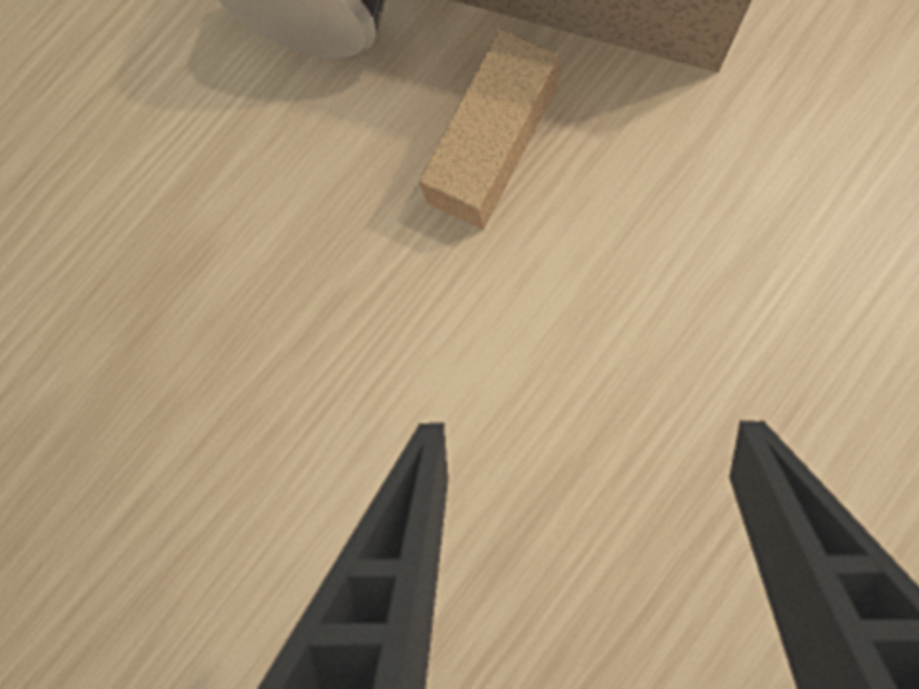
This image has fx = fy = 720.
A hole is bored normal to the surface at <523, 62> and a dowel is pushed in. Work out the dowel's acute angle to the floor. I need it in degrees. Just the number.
90
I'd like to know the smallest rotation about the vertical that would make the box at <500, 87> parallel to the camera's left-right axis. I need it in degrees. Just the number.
63
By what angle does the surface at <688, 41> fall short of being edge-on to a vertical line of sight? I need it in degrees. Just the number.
0
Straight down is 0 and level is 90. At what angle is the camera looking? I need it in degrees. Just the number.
11
